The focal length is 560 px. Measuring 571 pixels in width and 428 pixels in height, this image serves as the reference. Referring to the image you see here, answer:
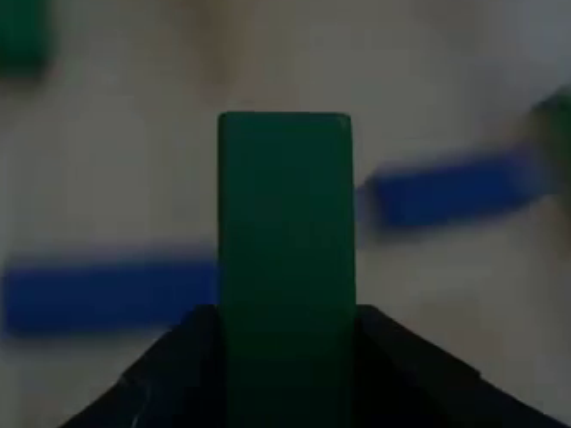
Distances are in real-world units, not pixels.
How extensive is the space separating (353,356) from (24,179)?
0.530 feet

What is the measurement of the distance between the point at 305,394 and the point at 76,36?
207mm

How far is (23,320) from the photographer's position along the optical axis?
17.1 cm

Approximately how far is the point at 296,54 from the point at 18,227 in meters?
0.15

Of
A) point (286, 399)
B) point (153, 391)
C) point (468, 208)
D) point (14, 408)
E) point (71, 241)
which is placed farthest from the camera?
point (468, 208)

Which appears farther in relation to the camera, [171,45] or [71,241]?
[171,45]

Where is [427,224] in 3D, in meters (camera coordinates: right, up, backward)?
(0.057, -0.004, -0.233)

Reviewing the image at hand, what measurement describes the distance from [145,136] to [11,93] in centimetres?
5.7

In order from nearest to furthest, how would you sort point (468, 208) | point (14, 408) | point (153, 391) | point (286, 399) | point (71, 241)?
point (153, 391)
point (286, 399)
point (14, 408)
point (71, 241)
point (468, 208)

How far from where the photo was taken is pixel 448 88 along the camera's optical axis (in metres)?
0.29

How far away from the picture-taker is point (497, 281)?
0.25 m

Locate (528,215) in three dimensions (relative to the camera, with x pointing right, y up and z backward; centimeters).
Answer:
(11.1, -0.1, -26.8)

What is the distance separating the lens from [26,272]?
177mm

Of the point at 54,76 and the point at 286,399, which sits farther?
the point at 54,76

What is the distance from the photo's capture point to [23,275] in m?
0.18

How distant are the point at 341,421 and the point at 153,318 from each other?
0.11 metres

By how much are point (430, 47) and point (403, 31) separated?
0.02 metres

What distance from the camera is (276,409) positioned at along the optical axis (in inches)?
3.51

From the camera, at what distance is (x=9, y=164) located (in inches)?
8.16

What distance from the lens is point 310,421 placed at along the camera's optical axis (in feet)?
0.29

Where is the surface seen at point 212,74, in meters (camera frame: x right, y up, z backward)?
(-0.033, 0.063, -0.252)

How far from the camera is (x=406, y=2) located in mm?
307
